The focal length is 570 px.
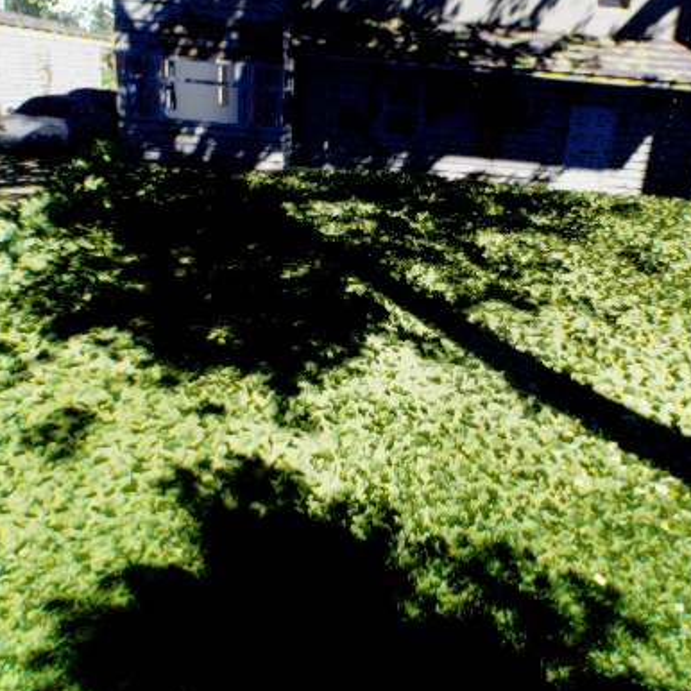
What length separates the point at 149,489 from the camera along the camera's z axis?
17.3 feet

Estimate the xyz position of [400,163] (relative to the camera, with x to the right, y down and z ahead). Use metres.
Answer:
(1.51, -4.98, 15.03)

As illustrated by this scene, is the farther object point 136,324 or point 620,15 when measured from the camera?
point 620,15

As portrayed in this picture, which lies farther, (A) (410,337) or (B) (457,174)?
(B) (457,174)

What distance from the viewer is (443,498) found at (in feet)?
16.9

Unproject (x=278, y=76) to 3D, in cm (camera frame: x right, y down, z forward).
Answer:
(-168, -685, 1396)

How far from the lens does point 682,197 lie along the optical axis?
13825mm

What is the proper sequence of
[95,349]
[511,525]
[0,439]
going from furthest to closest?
1. [95,349]
2. [0,439]
3. [511,525]

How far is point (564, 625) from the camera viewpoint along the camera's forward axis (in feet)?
13.8

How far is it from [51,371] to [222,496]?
103 inches

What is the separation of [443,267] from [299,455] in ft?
15.2

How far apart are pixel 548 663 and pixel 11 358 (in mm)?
6011

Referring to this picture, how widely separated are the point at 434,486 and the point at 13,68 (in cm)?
2818

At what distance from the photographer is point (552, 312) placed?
8119mm

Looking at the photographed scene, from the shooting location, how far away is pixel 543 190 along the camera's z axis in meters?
13.6

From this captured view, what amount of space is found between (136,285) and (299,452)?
4.05 metres

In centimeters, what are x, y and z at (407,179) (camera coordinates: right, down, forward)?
(163, -434, 1440)

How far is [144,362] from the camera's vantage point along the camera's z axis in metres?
6.67

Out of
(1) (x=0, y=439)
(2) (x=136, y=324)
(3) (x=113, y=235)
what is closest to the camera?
(1) (x=0, y=439)

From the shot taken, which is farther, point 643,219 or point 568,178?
point 568,178

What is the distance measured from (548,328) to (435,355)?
1848 millimetres

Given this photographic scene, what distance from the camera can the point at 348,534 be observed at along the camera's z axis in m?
4.84

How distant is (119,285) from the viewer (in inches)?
318
